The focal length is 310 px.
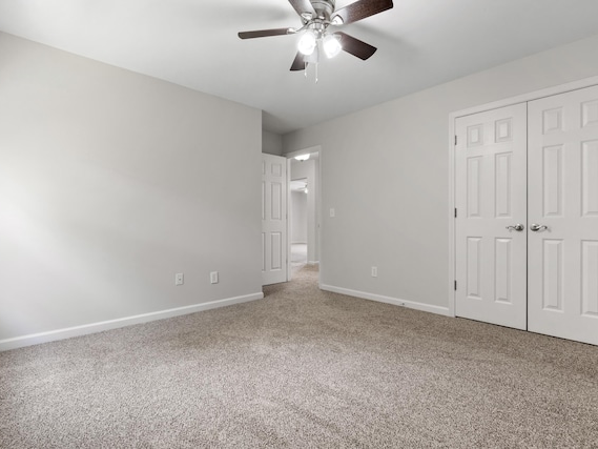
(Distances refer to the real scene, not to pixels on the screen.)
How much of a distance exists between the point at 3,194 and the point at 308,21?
8.73 feet

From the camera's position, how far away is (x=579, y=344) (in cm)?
252

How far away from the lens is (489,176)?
308 centimetres

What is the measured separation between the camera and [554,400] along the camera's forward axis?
5.65 feet

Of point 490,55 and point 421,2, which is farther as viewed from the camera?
point 490,55

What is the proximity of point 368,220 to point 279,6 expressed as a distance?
266 centimetres

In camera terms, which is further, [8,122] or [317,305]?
[317,305]

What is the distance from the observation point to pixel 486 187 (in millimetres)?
3110

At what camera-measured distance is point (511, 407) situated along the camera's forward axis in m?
1.65

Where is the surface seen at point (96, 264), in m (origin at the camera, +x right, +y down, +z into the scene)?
(-1.86, 0.37, 2.92)

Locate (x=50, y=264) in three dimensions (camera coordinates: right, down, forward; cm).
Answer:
(-210, 34, 270)

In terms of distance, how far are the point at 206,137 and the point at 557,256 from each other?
3701 millimetres

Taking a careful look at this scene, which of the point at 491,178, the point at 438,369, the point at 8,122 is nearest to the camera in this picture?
the point at 438,369

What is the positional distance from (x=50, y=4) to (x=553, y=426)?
3.90 metres

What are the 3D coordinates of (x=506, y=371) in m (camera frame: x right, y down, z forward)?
(1.38, 0.98, 2.07)

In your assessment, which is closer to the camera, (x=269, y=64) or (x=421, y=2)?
(x=421, y=2)

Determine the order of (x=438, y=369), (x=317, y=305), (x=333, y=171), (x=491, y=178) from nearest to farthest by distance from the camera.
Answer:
(x=438, y=369)
(x=491, y=178)
(x=317, y=305)
(x=333, y=171)

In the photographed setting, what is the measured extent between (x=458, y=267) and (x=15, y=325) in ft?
13.3

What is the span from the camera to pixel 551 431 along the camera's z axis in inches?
57.4

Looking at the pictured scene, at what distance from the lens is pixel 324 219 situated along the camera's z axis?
15.5ft

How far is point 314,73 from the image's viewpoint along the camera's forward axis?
3160mm

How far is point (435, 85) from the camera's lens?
11.3 ft

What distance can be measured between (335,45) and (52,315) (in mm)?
3137
